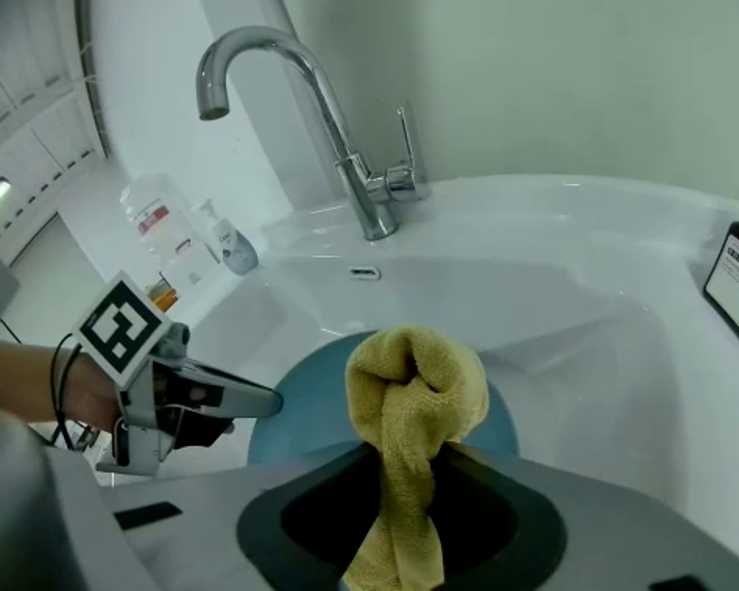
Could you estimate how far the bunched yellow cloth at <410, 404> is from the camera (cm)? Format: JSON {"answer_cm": 8.4}
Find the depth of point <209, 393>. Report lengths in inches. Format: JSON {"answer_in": 6.7}
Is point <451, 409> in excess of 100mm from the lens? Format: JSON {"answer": false}
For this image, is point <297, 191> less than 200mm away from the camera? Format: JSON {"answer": false}
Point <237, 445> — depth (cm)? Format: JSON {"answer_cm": 31.8}
